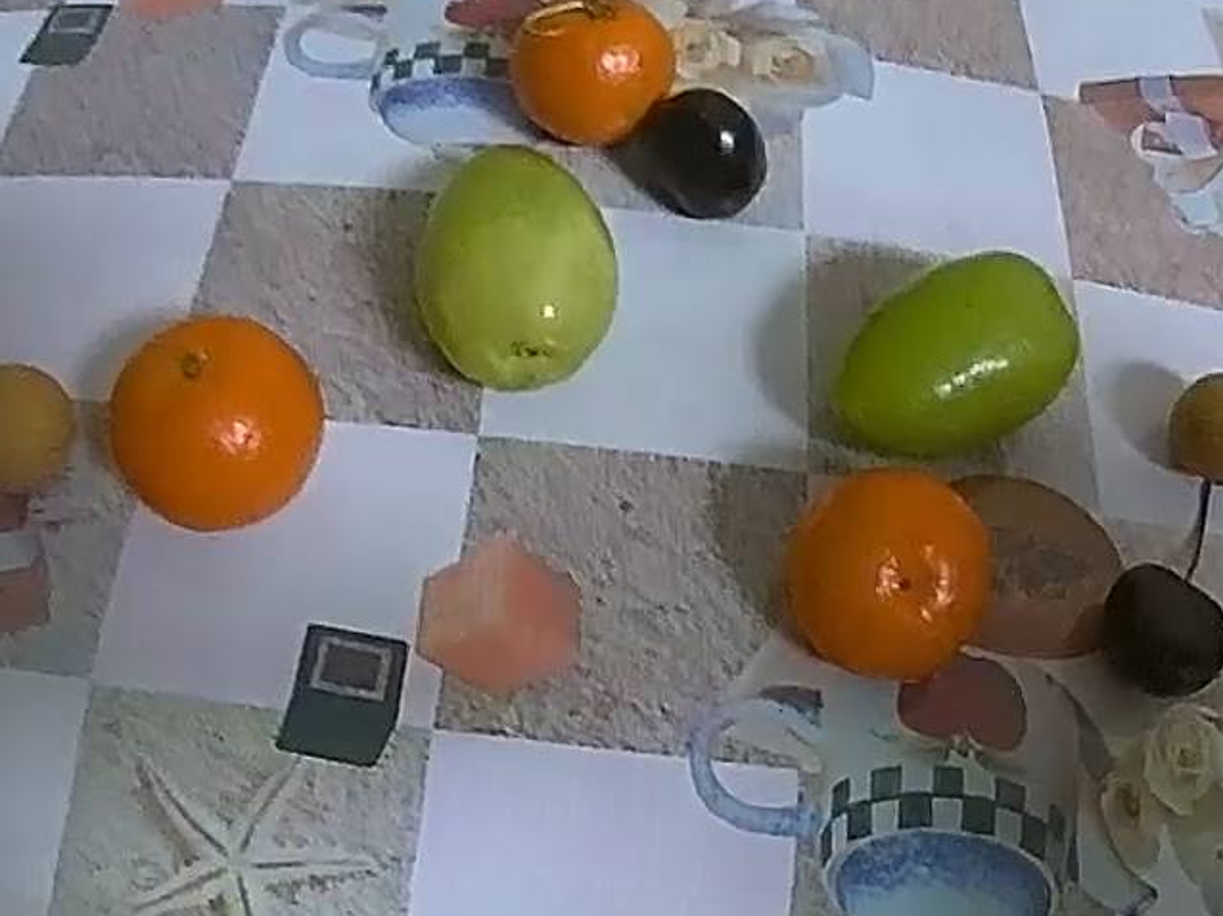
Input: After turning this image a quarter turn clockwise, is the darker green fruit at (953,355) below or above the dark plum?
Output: below
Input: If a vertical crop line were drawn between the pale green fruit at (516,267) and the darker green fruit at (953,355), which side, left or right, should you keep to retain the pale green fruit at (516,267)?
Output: left
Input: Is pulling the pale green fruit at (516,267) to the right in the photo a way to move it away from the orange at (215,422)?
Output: yes
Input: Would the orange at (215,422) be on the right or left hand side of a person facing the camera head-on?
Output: right
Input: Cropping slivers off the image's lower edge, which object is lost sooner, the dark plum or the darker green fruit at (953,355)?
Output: the darker green fruit
